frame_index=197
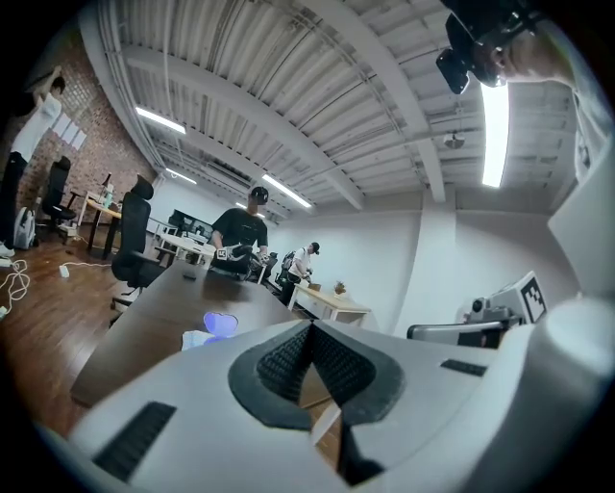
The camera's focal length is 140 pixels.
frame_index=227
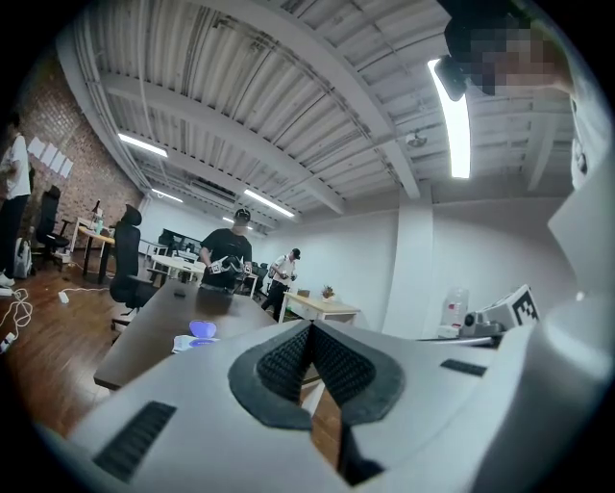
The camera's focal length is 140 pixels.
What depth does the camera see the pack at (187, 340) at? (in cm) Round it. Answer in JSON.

{"answer_cm": 39}

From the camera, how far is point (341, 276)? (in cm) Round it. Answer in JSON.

{"answer_cm": 295}

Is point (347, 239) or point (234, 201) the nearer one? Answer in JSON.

{"answer": "point (347, 239)"}

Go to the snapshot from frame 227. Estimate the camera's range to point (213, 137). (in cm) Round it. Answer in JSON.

{"answer_cm": 202}

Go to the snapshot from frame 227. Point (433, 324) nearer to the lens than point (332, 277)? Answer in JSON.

{"answer": true}

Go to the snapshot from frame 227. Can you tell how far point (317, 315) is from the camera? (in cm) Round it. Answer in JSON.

{"answer_cm": 316}

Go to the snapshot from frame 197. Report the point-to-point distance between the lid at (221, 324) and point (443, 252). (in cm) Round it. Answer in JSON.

{"answer_cm": 248}

